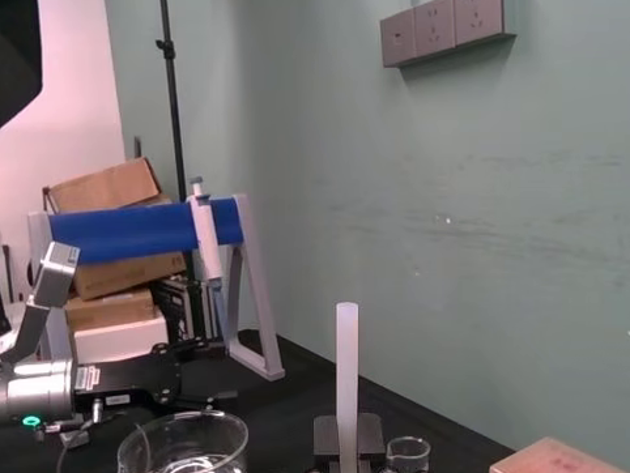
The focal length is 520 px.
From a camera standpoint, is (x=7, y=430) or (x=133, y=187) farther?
(x=133, y=187)

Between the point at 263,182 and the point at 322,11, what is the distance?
0.506 metres

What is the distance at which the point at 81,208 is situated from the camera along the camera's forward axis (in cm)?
178.4

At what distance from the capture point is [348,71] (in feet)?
3.611

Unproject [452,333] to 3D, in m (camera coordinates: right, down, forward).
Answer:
(0.259, 0.184, 0.964)

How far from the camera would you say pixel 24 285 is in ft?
7.936

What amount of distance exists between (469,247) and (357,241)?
0.315 meters

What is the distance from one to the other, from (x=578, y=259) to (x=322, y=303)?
2.295ft

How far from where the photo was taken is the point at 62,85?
2436 millimetres

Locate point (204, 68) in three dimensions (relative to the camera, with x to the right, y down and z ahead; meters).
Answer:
(-0.362, -0.552, 1.696)

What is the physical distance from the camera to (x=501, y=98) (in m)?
0.810

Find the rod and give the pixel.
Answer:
(347,413)

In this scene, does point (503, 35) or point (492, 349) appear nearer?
point (503, 35)

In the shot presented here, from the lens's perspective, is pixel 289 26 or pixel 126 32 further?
pixel 126 32

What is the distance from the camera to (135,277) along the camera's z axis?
76.39 inches

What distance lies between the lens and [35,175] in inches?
95.18

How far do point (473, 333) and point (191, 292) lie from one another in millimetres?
967

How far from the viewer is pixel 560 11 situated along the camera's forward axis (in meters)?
0.713
